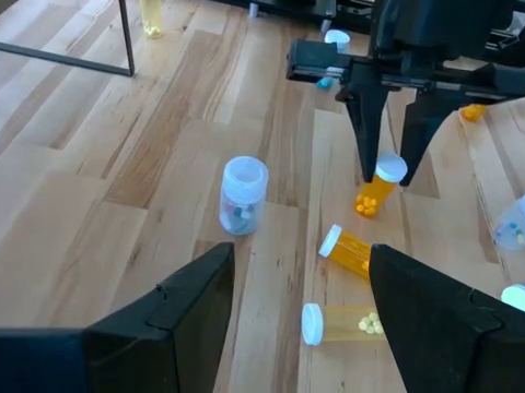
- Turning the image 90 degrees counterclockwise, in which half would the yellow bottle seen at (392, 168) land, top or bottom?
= top
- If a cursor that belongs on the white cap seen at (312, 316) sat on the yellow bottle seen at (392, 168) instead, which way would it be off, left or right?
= right
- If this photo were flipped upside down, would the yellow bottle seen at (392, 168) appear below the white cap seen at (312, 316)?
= yes
